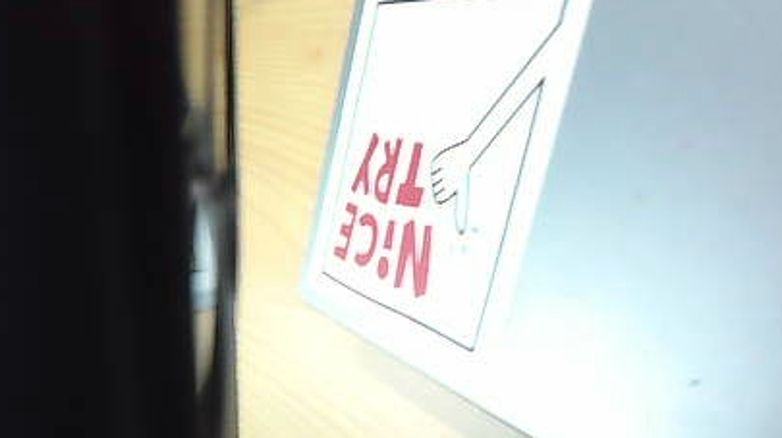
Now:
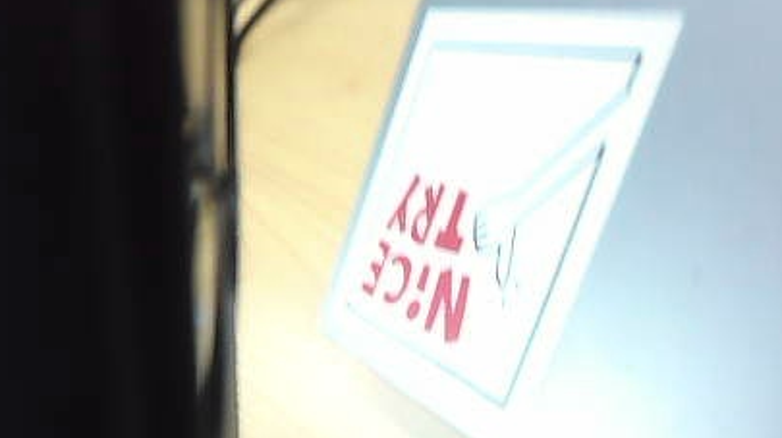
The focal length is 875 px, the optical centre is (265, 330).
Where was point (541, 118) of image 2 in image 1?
[483, 61]
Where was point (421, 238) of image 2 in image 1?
[384, 195]
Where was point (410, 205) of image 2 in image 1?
[371, 164]
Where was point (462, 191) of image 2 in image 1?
[418, 144]
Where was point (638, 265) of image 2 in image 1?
[582, 194]
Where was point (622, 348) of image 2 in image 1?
[575, 278]
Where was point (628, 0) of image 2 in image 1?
out of view
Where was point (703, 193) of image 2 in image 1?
[636, 114]
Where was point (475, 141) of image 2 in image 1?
[426, 93]
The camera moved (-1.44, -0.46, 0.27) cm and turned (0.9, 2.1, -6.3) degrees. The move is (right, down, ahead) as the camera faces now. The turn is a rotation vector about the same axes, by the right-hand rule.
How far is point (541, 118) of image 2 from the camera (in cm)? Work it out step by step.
In image 1: (483, 61)
Lens distortion: small
With the camera's turn undone = (483, 61) rotated by (-0.9, -2.1, 6.3) degrees = (475, 102)
Shift in x = 475 - 541 = -66 px
Pixels from centre = 475 - 265 = 210 px
Depth = (focal length * move right - pixels from centre * move ahead) / shift = (875 * (-1.44) - 210 * 0.27) / (-66) = (-1260 - 56.7) / (-66) = -1316.7 / (-66) = 19.9 cm
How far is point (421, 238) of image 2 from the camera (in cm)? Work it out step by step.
In image 1: (384, 195)
Lens distortion: small
With the camera's turn undone = (384, 195) rotated by (-0.9, -2.1, 6.3) degrees = (365, 222)
Shift in x = 365 - 421 = -56 px
Pixels from centre = 365 - 265 = 100 px
Depth = (focal length * move right - pixels from centre * move ahead) / shift = (875 * (-1.44) - 100 * 0.27) / (-56) = (-1260 - 27) / (-56) = -1287 / (-56) = 23.0 cm
